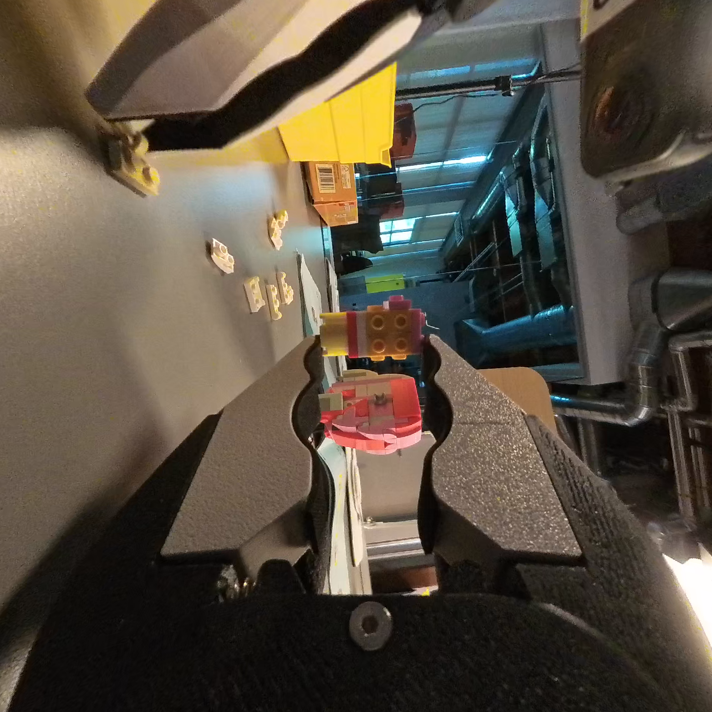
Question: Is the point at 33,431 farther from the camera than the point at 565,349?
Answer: no

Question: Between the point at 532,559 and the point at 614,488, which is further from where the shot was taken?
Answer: point at 614,488

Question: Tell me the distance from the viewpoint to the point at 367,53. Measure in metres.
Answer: 0.12

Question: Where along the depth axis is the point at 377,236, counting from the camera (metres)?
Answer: 4.12

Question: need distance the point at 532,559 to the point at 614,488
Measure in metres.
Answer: 3.83

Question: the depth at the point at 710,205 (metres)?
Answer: 2.17

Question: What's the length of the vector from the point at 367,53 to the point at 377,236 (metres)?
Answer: 4.19

